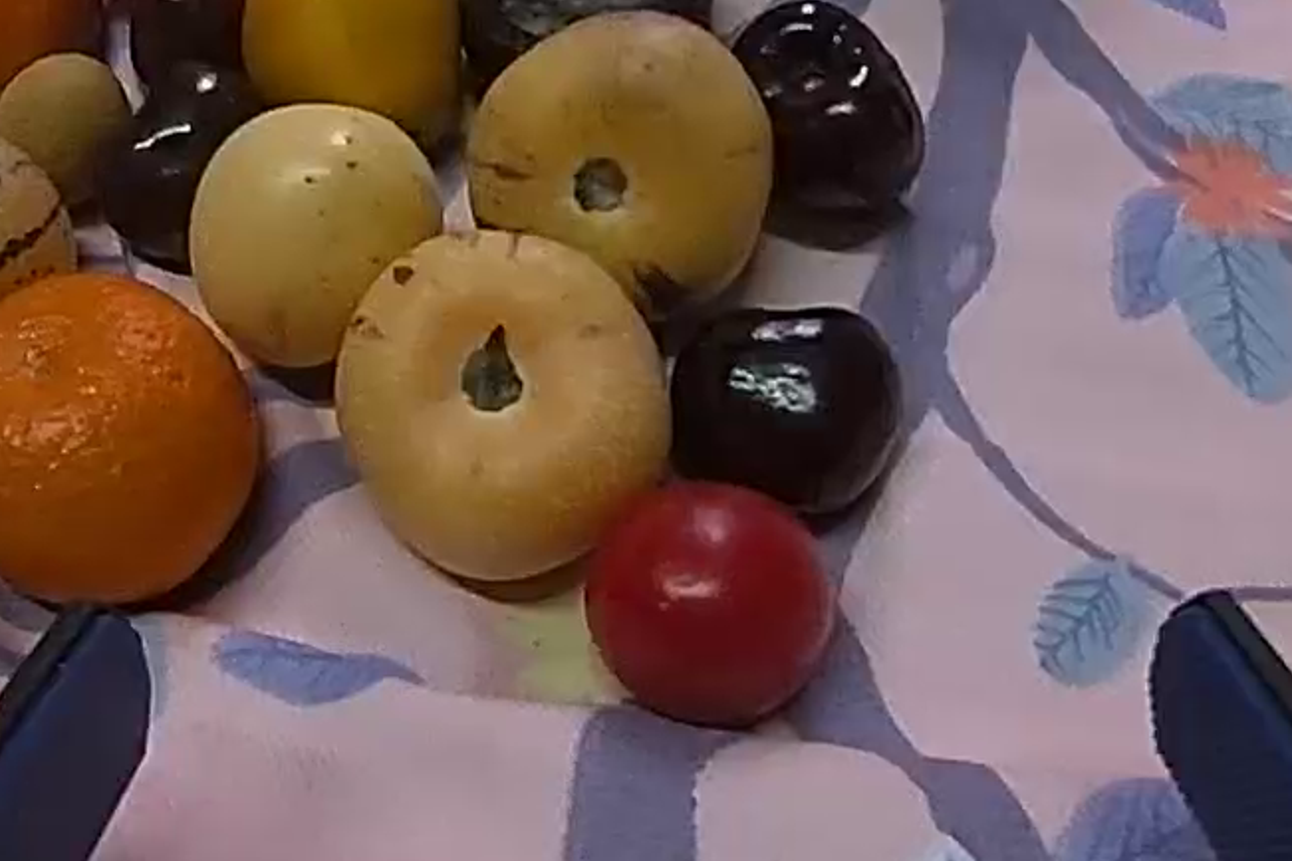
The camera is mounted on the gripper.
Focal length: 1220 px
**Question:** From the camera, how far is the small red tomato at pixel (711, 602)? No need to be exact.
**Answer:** About 5 in.

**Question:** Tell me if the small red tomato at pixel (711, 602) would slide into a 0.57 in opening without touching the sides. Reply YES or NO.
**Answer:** NO.

